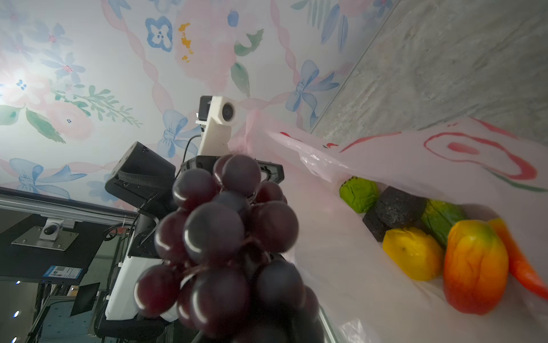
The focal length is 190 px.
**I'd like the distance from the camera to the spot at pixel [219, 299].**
6.8 cm

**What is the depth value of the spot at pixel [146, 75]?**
45.5 cm

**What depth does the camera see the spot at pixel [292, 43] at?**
51.9 cm

